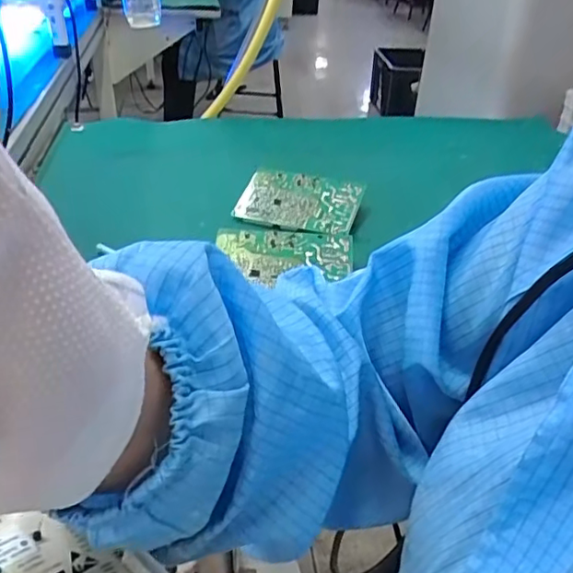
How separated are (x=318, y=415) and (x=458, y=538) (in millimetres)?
75

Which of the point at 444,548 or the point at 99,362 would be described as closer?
the point at 99,362

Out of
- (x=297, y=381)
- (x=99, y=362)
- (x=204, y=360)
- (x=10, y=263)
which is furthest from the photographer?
(x=297, y=381)

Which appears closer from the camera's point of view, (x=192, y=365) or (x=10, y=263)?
(x=10, y=263)

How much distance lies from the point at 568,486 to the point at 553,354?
0.051m

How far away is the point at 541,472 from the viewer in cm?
19.7

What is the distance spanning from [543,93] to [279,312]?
169.2cm

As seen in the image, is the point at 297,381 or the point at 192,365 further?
the point at 297,381

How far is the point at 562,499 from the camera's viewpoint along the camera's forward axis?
0.198m

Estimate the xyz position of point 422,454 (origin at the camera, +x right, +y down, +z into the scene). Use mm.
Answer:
(71, 87, 307)

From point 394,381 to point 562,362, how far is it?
0.323ft

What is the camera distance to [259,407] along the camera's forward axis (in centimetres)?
20.3

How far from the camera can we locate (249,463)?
205 mm

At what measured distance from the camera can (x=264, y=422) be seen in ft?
0.667

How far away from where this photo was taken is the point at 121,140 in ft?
2.911

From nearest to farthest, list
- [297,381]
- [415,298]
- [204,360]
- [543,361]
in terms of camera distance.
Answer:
[204,360], [297,381], [543,361], [415,298]

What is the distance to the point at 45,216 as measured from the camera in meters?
0.129

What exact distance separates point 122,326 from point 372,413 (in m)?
0.172

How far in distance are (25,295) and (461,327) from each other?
20.6cm

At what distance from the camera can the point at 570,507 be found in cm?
19.6

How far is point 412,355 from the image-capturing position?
0.274 metres

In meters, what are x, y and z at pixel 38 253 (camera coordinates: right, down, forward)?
(-0.054, -0.007, 0.128)

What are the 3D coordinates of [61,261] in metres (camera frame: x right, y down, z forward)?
(-0.051, -0.006, 0.133)
